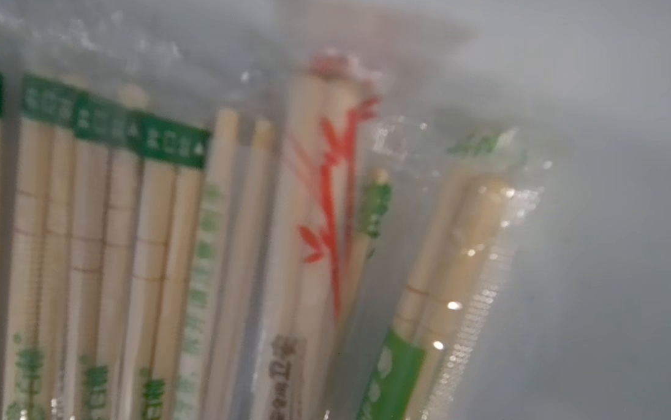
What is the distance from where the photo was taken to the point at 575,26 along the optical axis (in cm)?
8.4

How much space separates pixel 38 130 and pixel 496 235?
0.282ft

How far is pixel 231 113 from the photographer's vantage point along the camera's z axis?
7.4 centimetres

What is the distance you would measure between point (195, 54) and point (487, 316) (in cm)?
7.4

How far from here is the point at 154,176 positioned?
0.236 ft

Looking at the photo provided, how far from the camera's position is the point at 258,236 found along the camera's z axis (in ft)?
0.26

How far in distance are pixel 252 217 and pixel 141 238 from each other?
21 millimetres

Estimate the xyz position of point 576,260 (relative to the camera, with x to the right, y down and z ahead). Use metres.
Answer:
(0.048, 0.011, 0.093)

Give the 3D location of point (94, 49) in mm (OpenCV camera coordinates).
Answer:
(-40, -25, 67)

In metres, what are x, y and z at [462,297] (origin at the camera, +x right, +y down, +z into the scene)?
(0.025, 0.017, 0.087)

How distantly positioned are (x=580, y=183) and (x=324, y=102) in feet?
0.17

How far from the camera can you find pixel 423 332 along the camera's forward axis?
0.285 feet

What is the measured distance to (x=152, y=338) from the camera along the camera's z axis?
7.5 cm

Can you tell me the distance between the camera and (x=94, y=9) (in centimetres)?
6.6

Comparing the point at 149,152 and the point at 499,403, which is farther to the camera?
the point at 499,403

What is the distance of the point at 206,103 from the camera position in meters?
0.07

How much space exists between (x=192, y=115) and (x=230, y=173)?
0.01m

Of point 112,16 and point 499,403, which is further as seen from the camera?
point 499,403

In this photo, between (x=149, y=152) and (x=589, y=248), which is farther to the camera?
(x=589, y=248)

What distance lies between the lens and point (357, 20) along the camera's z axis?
76 mm

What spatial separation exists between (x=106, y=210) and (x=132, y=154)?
0.01 m
